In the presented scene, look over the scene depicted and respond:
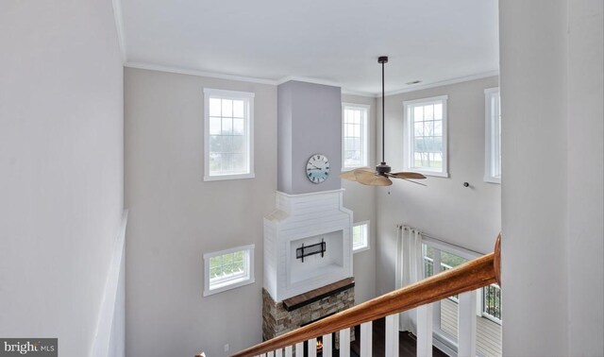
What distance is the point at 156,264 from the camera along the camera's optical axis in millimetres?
4320

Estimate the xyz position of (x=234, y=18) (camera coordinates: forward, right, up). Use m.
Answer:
(2.77, -0.62, 1.47)

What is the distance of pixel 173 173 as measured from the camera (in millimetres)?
4402

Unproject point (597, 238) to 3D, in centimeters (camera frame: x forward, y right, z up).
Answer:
(37, 36, -7)

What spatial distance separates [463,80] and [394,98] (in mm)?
1504

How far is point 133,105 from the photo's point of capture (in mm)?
4059

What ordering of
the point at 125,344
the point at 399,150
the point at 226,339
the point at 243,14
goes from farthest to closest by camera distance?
1. the point at 399,150
2. the point at 226,339
3. the point at 125,344
4. the point at 243,14

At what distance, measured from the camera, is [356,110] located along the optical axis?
6531mm

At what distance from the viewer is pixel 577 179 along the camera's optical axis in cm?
39

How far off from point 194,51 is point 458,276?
3811mm

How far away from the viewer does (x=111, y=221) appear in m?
2.43

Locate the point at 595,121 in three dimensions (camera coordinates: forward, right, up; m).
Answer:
(0.37, 0.36, 0.07)

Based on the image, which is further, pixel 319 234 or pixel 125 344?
pixel 319 234

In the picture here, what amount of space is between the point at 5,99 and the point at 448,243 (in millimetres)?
5951

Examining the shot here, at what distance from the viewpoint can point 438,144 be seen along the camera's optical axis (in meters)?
5.69

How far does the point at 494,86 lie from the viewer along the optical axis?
4.69 m

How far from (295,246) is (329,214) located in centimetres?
82

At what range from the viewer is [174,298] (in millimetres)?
4477

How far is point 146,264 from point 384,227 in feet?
15.3

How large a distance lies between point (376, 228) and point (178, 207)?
4.28 m

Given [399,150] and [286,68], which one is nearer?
[286,68]

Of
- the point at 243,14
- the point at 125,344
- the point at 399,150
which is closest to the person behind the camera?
the point at 243,14

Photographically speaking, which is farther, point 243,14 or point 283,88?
point 283,88
